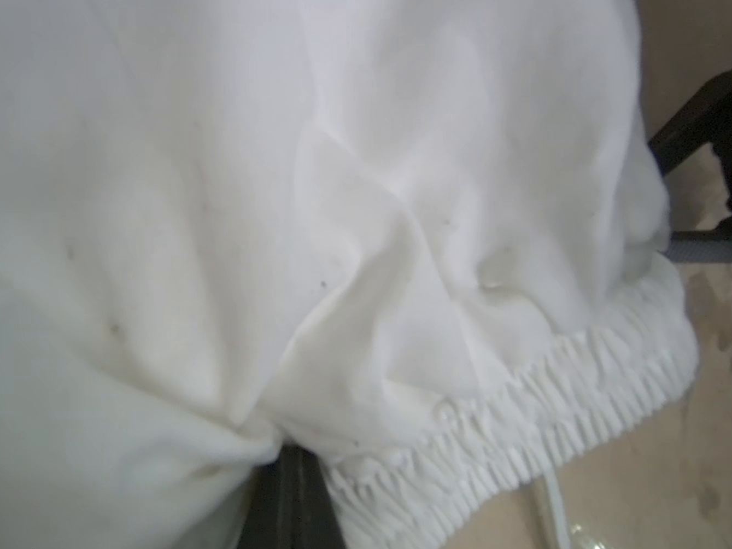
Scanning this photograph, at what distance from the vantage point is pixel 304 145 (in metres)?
0.085

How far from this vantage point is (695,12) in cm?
18.2

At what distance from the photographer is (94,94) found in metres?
0.074

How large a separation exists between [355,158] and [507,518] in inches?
4.55

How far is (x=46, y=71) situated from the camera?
71 millimetres

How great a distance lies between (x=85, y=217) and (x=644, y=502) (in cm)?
20.4

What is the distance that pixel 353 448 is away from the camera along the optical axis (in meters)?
0.094

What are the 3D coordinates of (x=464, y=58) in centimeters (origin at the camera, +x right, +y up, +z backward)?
(2.3, 4.9, -9.4)

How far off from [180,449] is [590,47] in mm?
130

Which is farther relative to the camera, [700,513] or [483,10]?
[700,513]

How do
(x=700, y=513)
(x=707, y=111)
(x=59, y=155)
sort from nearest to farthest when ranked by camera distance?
(x=59, y=155) → (x=707, y=111) → (x=700, y=513)

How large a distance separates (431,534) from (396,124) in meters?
0.098

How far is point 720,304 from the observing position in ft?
0.597

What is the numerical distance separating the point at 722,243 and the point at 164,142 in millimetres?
157

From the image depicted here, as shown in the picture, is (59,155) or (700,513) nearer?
(59,155)

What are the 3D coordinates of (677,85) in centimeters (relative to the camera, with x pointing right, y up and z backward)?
(12.5, 7.3, -17.5)

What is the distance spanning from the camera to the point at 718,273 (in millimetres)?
182

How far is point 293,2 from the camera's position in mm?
83

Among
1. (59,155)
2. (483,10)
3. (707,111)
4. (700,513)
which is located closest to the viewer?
(59,155)

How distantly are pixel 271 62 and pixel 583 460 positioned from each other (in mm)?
155

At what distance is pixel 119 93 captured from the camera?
7.5 centimetres

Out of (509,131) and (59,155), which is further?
(509,131)

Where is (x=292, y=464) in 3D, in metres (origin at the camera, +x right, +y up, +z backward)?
(-0.017, -0.041, -0.085)
